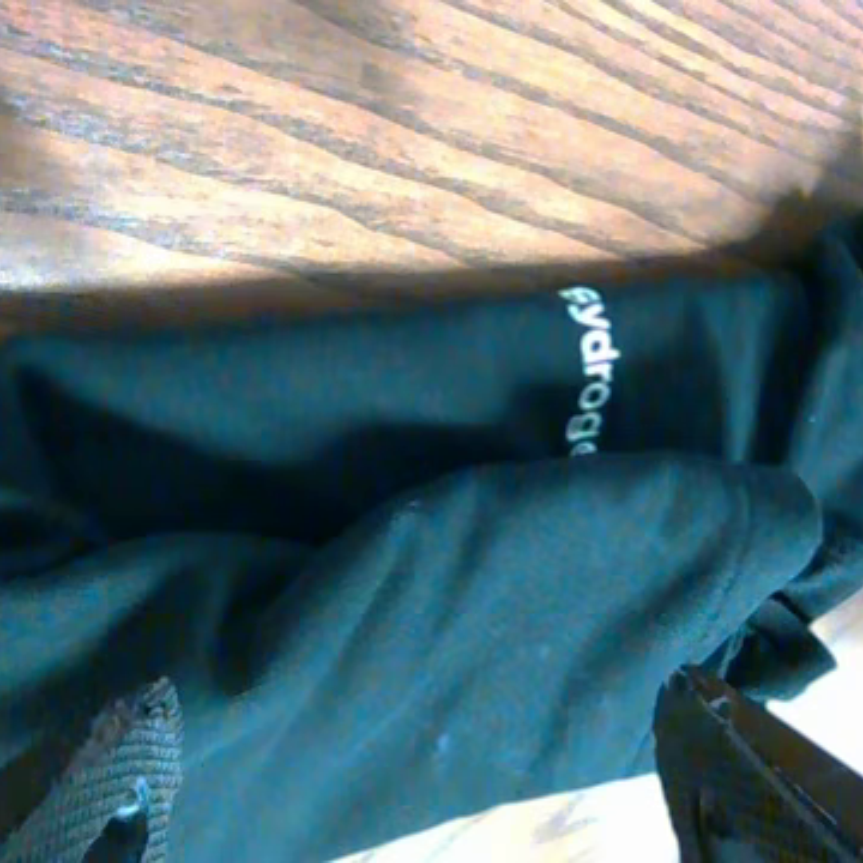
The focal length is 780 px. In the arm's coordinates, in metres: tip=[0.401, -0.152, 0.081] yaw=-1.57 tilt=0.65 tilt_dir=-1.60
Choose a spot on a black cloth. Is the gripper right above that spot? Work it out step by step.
Black cloth: at (274, 514)
Where the gripper would land: (170, 453)
Error right in the image ≈ 0.020 m
Error up in the image ≈ -0.020 m
Image right, in the arm's axes = (cos(yaw), sin(yaw)) = (cos(-1.57), sin(-1.57)) = (0.001, -1.000)
Image up, in the arm's axes = (-sin(yaw), cos(yaw)) = (1.000, 0.001)
Move = error right · image right + error up · image up = 0.020 · (0.001, -1.000) + (-0.020) · (1.000, 0.001) = (-0.020, -0.020) m
Goal = tip + move = (0.401, -0.152) + (-0.020, -0.020) = (0.381, -0.172) m
Length of the move = √((-0.020)² + (-0.020)²) = 0.028 m
Lined up (within 0.02 m)? 0.028 ≥ 0.02, so no
